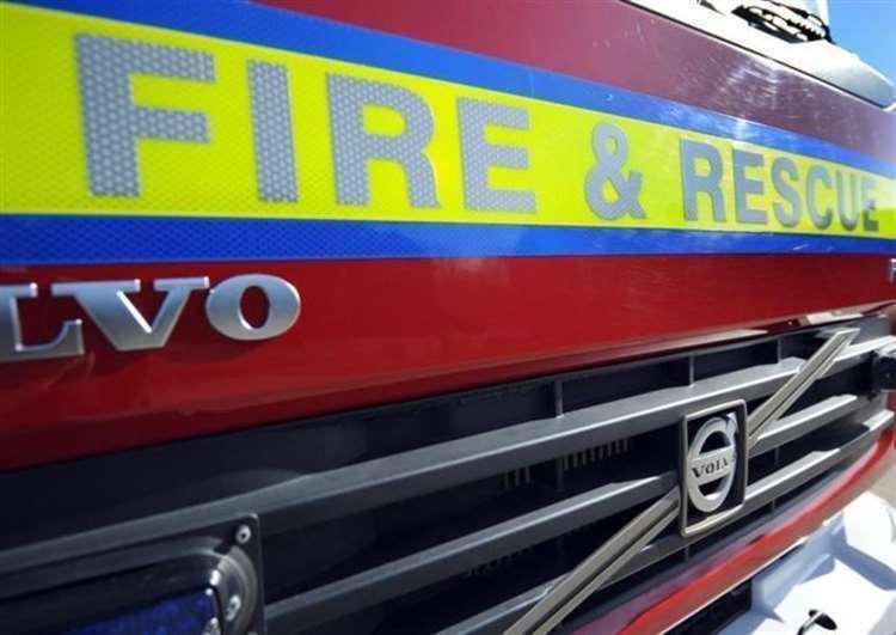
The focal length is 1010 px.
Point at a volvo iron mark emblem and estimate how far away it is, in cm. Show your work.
Pixel: (712, 465)
Edges: (701, 530), (724, 404)
Span in pixels = sqrt((724 - 701)**2 + (530 - 404)**2) = 128 px
Physical span ~ 13.8 cm
Depth = focal length * physical span / span in pixels = 1010 * 13.8 / 128 = 108.9 cm
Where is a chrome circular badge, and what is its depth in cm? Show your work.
Pixel: (712, 463)
Edges: (703, 511), (722, 417)
Span in pixels = sqrt((722 - 703)**2 + (511 - 417)**2) = 96 px
Physical span ~ 10.3 cm
Depth = focal length * physical span / span in pixels = 1010 * 10.3 / 96 = 108.4 cm
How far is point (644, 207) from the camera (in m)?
0.99
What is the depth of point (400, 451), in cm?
87.5
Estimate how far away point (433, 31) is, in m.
0.85
